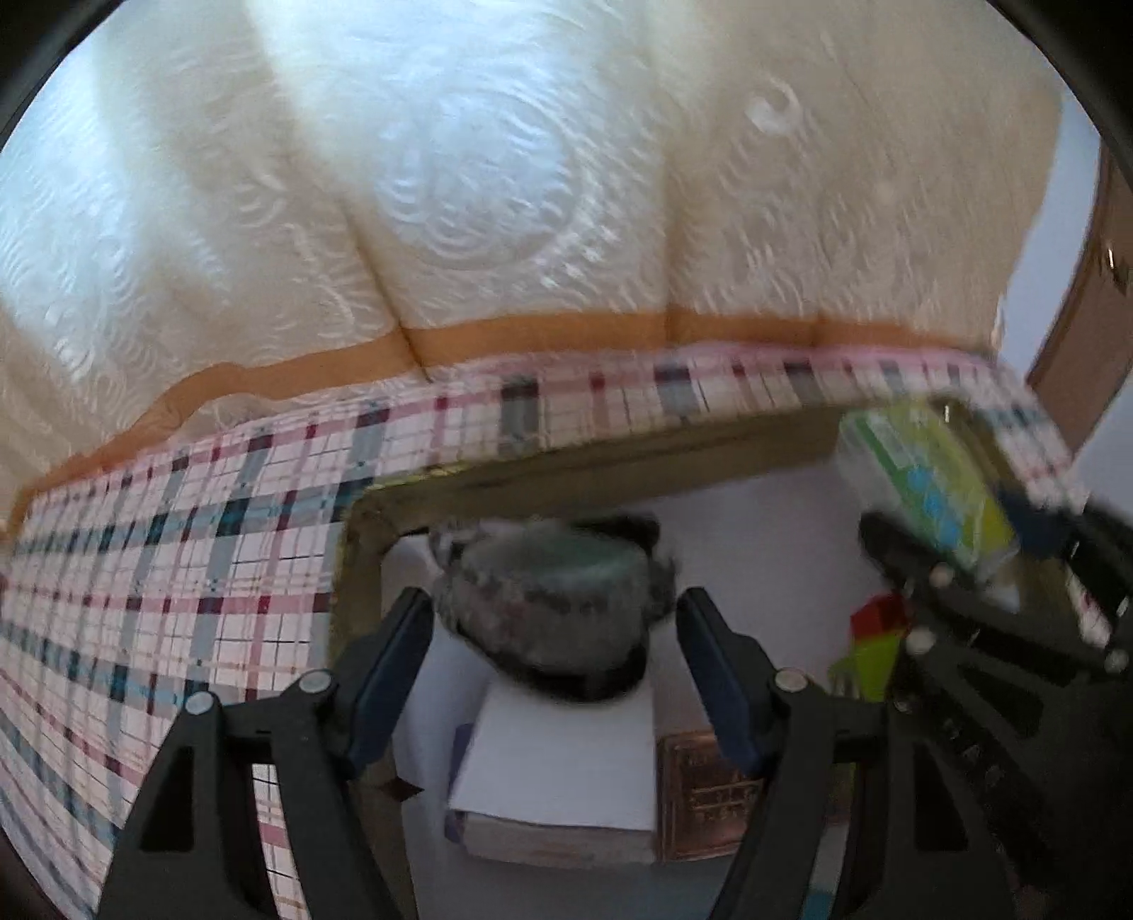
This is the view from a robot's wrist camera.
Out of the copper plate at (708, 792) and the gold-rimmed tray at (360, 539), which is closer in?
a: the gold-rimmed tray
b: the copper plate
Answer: b
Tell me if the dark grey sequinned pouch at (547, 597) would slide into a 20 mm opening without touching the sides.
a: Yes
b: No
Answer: b
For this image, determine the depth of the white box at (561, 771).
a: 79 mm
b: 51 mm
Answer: a
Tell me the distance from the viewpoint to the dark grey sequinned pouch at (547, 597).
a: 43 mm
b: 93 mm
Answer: b
